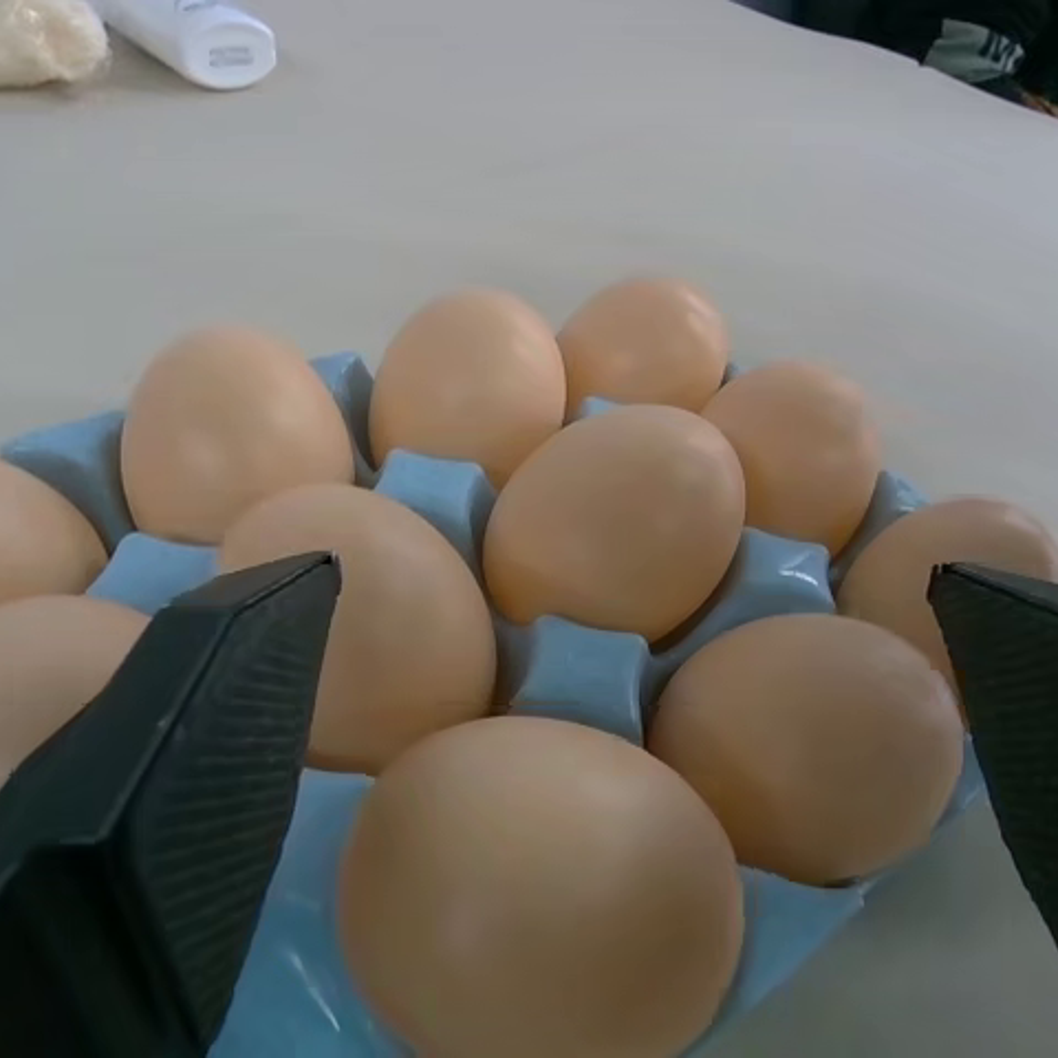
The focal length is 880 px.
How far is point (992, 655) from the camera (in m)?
0.091
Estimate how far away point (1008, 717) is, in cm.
8.8
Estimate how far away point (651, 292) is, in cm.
21.1
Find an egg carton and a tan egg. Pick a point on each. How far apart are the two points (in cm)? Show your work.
Egg carton: pixel (565, 671), depth ≈ 13.2 cm
Tan egg: pixel (232, 424), depth ≈ 14.7 cm
Gap in the image plane ≈ 6.9 cm
Depth gap = 14.7 − 13.2 = 1.5 cm
Total distance = √(gap in the image plane² + depth gap²) = √(6.9² + 1.5²) = 7.1 cm
